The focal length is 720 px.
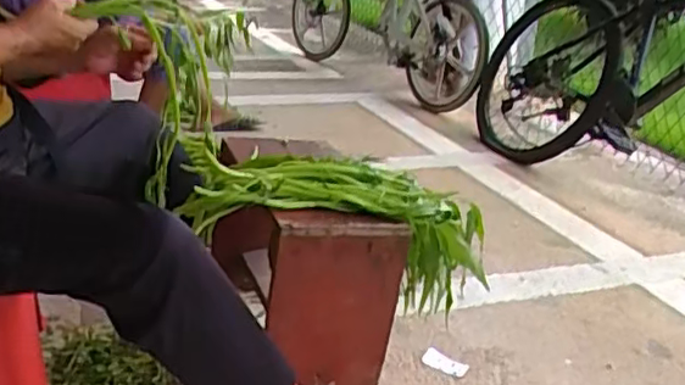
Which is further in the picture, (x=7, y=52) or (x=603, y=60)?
(x=603, y=60)

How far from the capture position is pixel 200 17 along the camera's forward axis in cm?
183.3

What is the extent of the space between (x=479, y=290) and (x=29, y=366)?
2.726ft

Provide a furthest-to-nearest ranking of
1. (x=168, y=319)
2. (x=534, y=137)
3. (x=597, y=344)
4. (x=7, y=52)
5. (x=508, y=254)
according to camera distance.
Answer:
(x=534, y=137) > (x=508, y=254) > (x=597, y=344) > (x=168, y=319) > (x=7, y=52)

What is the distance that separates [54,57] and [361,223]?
0.448m

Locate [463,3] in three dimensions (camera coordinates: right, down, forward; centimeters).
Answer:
(36.8, -57.5, 219.5)

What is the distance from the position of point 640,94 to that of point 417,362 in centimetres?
95.5

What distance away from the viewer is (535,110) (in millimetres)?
2061

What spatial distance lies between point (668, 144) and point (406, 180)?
46.02 inches

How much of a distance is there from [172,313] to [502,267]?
37.11 inches

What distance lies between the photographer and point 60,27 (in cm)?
79.9

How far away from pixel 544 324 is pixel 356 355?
0.456 m

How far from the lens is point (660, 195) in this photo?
1.926 metres

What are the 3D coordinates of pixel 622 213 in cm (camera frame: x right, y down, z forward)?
(71.1, 5.4, 183.9)

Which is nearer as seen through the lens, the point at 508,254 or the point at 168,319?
the point at 168,319

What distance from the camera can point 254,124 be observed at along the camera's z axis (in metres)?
2.136

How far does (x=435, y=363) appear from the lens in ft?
4.063

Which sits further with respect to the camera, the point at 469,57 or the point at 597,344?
the point at 469,57

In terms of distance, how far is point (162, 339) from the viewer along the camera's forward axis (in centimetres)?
86.7

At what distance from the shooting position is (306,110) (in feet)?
7.021

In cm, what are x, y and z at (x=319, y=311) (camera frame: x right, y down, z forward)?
(-3.3, 17.3, 105.2)

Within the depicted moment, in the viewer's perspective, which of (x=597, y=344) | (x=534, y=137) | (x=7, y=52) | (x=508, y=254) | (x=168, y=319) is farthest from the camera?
(x=534, y=137)

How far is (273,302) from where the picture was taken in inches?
41.14
